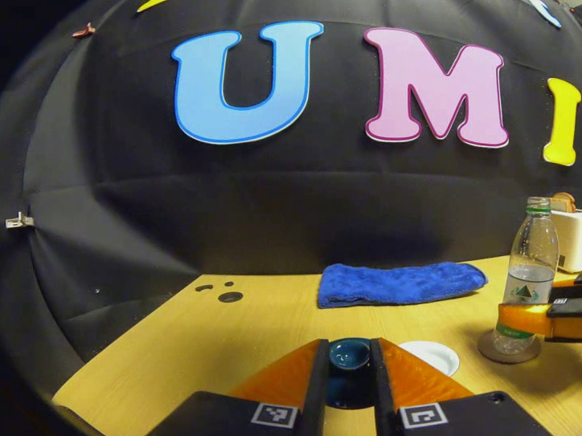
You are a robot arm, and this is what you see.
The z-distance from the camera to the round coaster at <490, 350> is 21.4 centimetres.
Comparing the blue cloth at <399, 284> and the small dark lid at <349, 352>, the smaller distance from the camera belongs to the small dark lid.
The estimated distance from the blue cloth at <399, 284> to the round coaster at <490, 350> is 26.0 centimetres.
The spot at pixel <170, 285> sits 61.2 centimetres from the camera.
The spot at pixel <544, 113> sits 35.4 centimetres from the camera.
